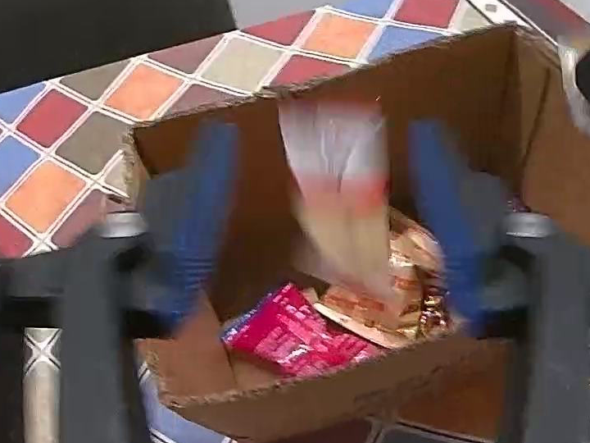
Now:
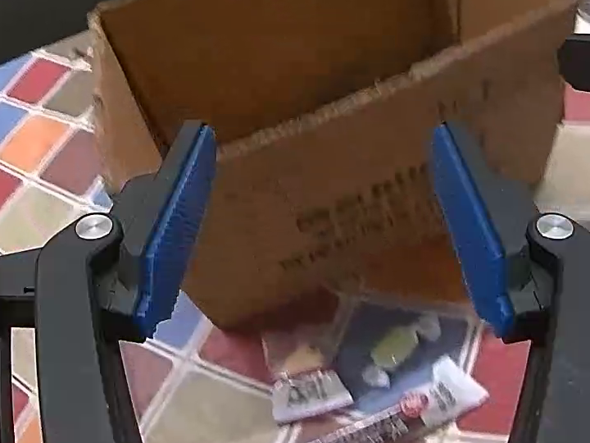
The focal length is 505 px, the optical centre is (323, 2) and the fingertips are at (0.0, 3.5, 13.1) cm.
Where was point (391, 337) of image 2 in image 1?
out of view
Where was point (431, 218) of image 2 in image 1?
[467, 356]
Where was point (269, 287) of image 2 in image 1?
[301, 416]
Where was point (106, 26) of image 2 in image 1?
[137, 140]
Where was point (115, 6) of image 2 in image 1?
[150, 123]
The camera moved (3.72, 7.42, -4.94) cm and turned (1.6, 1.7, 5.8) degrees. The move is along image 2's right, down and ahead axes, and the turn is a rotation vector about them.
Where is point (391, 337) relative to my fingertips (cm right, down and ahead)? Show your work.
Match in image 1: out of view, so can't triangulate
Estimated depth ≈ 22.8 cm
Right of the camera ≈ 3.7 cm
Down from the camera ≈ 18.1 cm
From the fingertips = (right, down, depth) - fingertips = (3.7, 18.1, 22.8) - (0.0, 3.5, 13.1) = (3.7, 14.6, 9.7) cm
Between the fingers? no
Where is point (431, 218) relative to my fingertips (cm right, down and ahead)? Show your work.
Match in image 1: (467, 356)
Lens distortion: too large to triangulate
Estimated depth ≈ 26.1 cm
Right of the camera ≈ 6.1 cm
Down from the camera ≈ 12.2 cm
From the fingertips = (right, down, depth) - fingertips = (6.1, 12.2, 26.1) - (0.0, 3.5, 13.1) = (6.1, 8.7, 13.0) cm
Between the fingers? no
